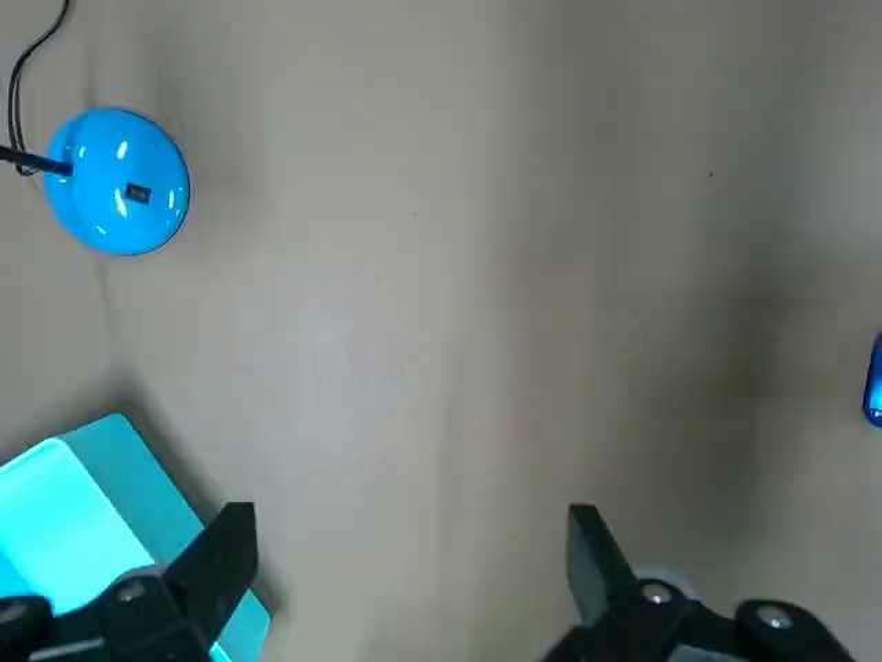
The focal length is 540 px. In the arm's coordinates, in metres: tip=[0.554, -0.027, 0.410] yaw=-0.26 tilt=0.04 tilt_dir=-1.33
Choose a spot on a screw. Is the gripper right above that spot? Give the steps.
Screw: pixel (769, 614)
Spot straight below the gripper: (433, 322)
Offset right in the picture ≈ 0.064 m
Offset up in the picture ≈ 0.014 m (measured parallel to the ground, though from here the point appears below the landing spot)
Picture right, in the arm's axes = (cos(yaw), sin(yaw)) = (cos(-0.26), sin(-0.26)) = (0.966, -0.257)
Picture up, in the arm's axes = (-sin(yaw), cos(yaw)) = (0.257, 0.966)
Move = offset right × picture right + offset up × picture up = 0.064 × (0.966, -0.257) + 0.014 × (0.257, 0.966) = (0.065, -0.003) m
Target = tip + move = (0.554, -0.027) + (0.065, -0.003) = (0.619, -0.030) m
Distance to move = √(0.065² + (-0.003)²) = 0.065 m
Lined up (within 0.02 m)? 0.065 ≥ 0.02, so no
